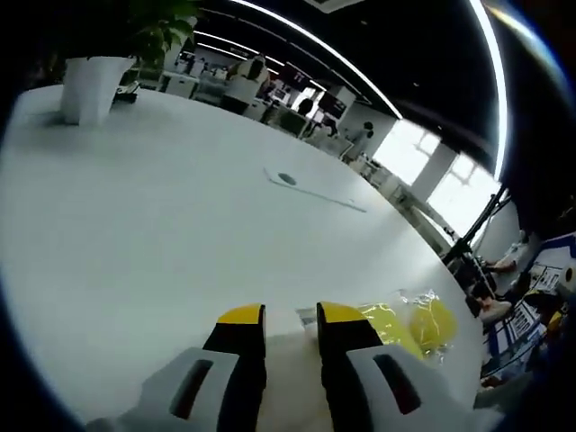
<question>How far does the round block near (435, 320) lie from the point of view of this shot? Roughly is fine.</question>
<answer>Estimated at 16 cm.</answer>
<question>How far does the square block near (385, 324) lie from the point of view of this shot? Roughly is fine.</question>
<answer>Estimated at 12 cm.</answer>
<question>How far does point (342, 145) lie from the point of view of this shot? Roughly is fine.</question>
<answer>Estimated at 291 cm.</answer>
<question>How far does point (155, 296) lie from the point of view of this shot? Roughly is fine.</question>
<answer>Estimated at 9 cm.</answer>
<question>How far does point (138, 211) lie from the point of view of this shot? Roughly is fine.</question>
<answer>Estimated at 13 cm.</answer>
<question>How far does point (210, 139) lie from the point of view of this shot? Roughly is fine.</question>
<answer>Estimated at 36 cm.</answer>
